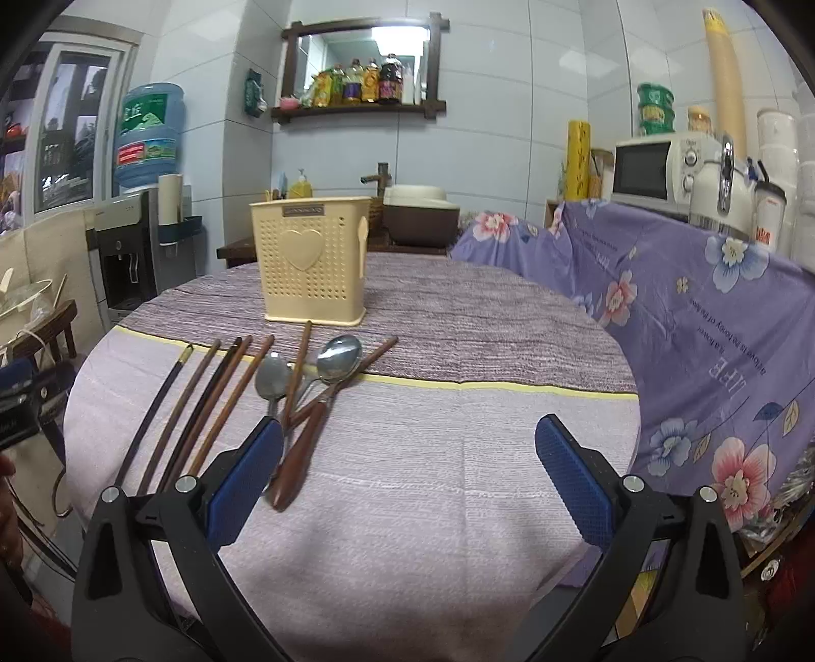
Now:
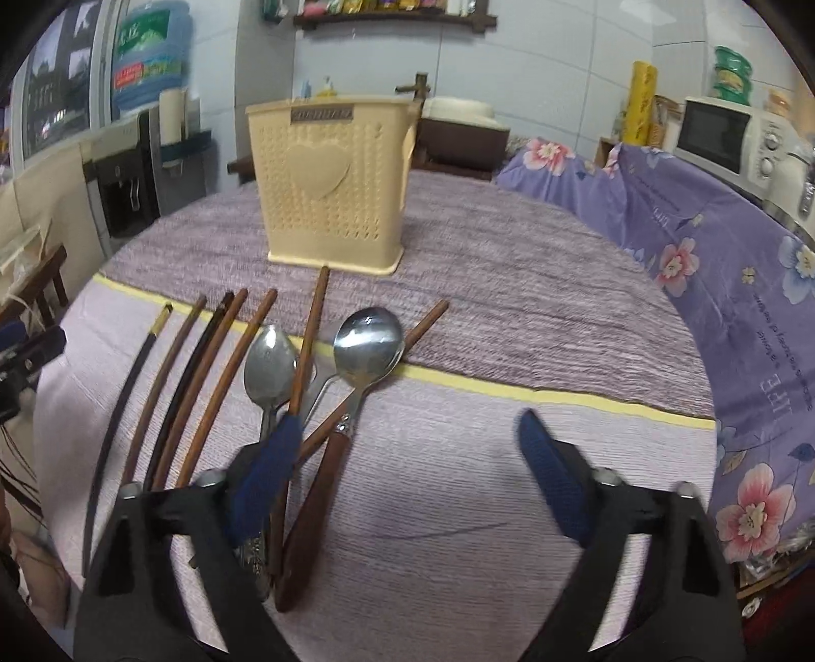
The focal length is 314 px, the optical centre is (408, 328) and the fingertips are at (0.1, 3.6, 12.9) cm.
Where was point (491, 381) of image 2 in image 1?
[426, 380]
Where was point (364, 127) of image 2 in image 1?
[332, 219]
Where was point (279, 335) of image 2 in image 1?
[279, 356]
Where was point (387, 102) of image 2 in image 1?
[346, 200]
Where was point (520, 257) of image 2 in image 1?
[458, 307]
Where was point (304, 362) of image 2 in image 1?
[297, 375]
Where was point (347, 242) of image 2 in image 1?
[324, 302]
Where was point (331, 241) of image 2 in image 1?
[312, 303]
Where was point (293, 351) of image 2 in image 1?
[289, 369]
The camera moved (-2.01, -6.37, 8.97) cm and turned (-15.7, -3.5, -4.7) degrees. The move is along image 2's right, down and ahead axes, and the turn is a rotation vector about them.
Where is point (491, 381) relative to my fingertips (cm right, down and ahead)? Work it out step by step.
Same point in image 1: (426, 380)
Lens distortion: small
Corrected for the turn = (426, 380) rotated by (15.7, 3.5, 4.7) degrees = (444, 296)
Disparity in y = 296 - 381 = -85 px
Pixels from centre = 296 - 328 = -32 px
Depth = (focal length · move down - pixels from centre · move ahead) / disparity = (314 · (-6.37) - (-32) · 8.97) / (-85) = (-2000.18 - (-287.04)) / (-85) = -1713.14 / (-85) = 20.2 cm
Right of the camera ≈ 5.5 cm
Down from the camera ≈ 3.5 cm
Offset = (right, down, depth) - fingertips = (5.5, 3.5, 20.2) - (0.1, 3.6, 12.9) = (5.4, -0.1, 7.3) cm
Between the fingers? no
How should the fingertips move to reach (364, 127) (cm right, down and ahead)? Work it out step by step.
Same point in image 1: (332, 219)
Lens distortion: too large to triangulate
Estimated depth ≈ 19.5 cm
Right of the camera ≈ -3.2 cm
Down from the camera ≈ -14.8 cm
Offset = (right, down, depth) - fingertips = (-3.2, -14.8, 19.5) - (0.1, 3.6, 12.9) = (-3.3, -18.4, 6.6) cm
Between the fingers? no
